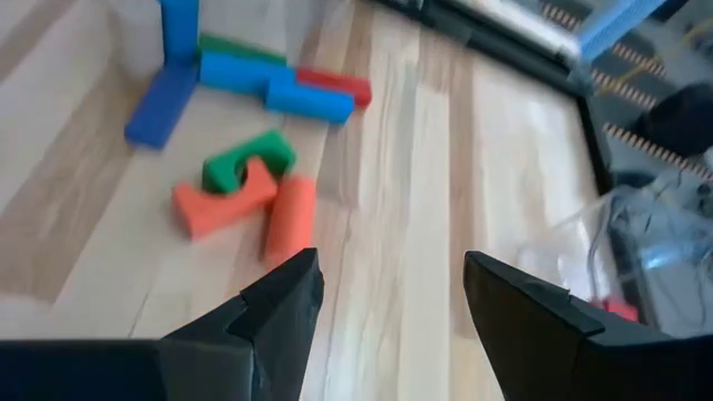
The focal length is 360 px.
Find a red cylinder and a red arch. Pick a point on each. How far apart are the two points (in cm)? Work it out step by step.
Red cylinder: at (289, 217), depth ≈ 24.9 cm
Red arch: at (217, 205), depth ≈ 23.0 cm
Difference across the image ≈ 4.3 cm
Depth difference = 24.9 - 23.0 = 1.9 cm
Distance = sqrt(difference across the image^2 + depth difference^2) = sqrt(4.3^2 + 1.9^2) = 4.7 cm
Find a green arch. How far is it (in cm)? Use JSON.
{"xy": [238, 162], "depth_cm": 25.4}
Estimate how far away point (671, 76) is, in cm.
327.7
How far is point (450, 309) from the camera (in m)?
0.30
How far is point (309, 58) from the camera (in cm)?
35.9
